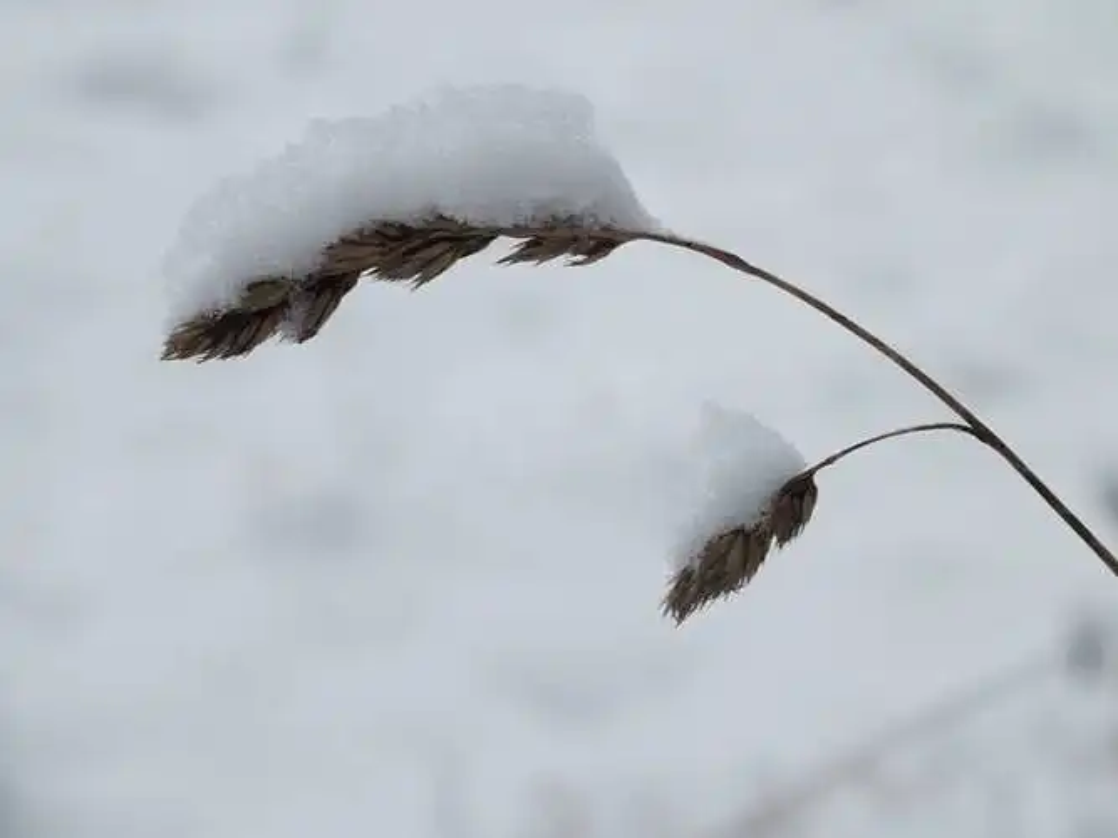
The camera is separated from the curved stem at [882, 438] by 18.9 centimeters.
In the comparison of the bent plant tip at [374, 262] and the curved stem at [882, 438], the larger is the bent plant tip.
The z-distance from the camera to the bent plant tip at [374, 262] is 17.7 centimeters.
